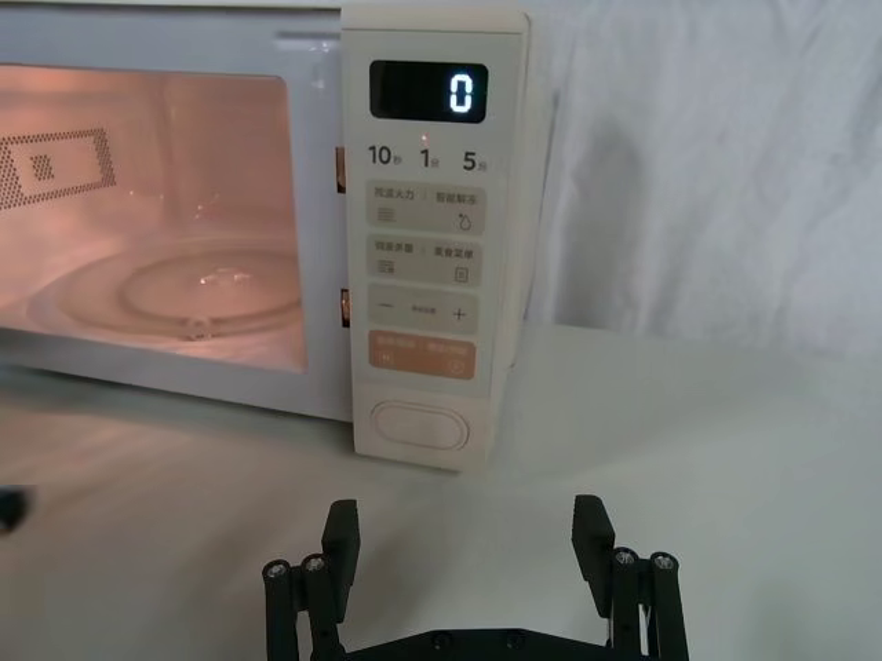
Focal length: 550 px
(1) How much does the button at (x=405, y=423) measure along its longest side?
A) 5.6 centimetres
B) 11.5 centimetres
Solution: A
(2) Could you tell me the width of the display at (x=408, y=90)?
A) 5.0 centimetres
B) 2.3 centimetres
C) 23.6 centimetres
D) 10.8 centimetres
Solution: B
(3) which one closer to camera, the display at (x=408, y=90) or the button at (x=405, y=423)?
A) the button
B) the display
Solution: B
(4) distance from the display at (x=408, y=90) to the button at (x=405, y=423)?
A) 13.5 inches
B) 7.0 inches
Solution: B
